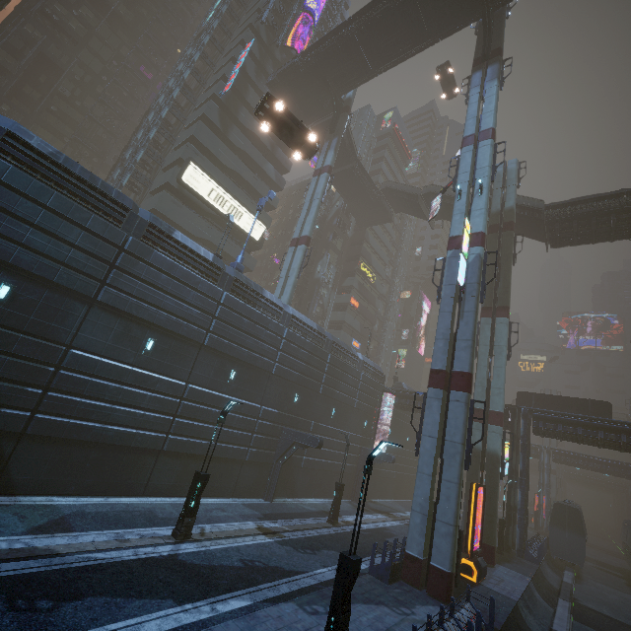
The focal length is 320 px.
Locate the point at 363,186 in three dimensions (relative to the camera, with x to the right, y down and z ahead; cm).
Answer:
(675, -1816, 4453)

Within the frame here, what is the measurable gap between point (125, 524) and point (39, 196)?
1390 centimetres

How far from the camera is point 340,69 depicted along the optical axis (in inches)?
1332

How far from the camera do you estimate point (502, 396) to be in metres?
24.7

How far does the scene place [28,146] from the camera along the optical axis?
13281mm

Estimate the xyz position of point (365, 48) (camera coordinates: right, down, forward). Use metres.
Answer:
(4.97, -26.61, 31.48)

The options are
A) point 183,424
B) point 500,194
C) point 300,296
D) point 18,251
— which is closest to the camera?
point 18,251

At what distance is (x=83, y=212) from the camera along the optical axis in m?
14.3

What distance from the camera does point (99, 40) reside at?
48875mm

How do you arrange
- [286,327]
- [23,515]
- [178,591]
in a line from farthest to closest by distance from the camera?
[286,327] → [23,515] → [178,591]

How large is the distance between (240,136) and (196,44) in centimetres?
1487

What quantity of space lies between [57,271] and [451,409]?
64.1 feet

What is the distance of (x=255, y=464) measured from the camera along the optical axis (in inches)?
864

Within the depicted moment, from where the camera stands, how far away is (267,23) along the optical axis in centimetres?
3909

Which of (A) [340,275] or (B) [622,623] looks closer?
(B) [622,623]

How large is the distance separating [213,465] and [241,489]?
3.09 metres

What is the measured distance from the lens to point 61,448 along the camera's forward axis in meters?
13.7

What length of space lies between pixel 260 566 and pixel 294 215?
5182cm

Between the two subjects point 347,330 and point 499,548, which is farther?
point 347,330

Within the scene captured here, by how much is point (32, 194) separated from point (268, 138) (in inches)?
1229

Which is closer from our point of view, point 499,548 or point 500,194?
point 499,548

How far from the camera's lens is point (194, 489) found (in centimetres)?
1316

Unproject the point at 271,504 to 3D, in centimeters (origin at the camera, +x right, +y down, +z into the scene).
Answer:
(-298, 1283, 2144)
